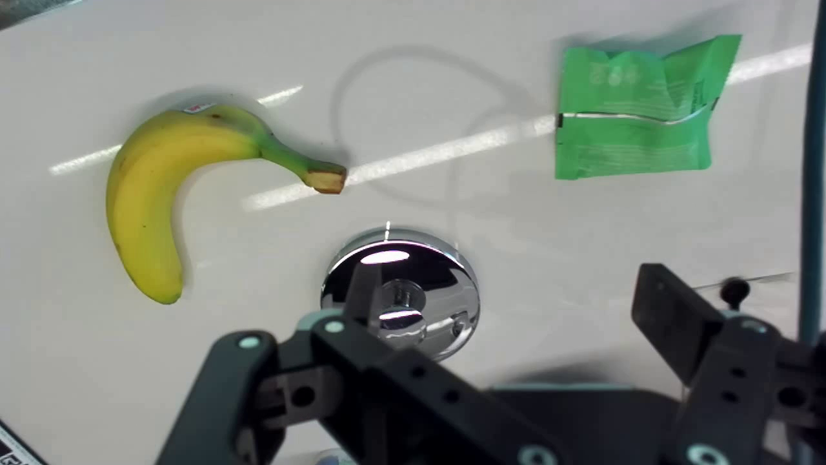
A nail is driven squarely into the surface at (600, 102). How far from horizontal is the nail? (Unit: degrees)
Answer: 74
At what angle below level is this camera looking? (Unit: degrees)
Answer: 62
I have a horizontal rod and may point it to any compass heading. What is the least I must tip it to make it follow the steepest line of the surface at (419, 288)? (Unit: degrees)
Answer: 10
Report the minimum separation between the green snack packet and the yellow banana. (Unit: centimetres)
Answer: 14
